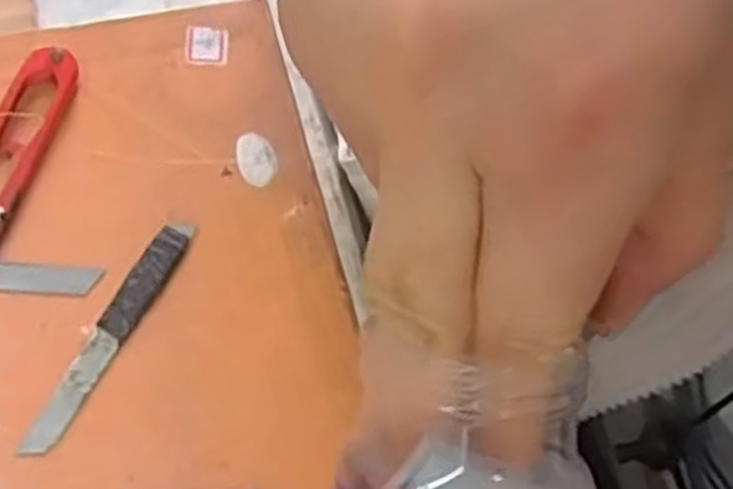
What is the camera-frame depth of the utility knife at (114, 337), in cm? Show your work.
Opposite edges: (184, 226), (26, 456)
Physical size across the line of sight ~ 8.2 cm
Size in the image = sqrt((184 - 26)**2 + (456 - 226)**2) = 279 px
Focal length ~ 940 px
Depth = focal length * physical size / size in the image = 940 * 8.2 / 279 = 27.6 cm
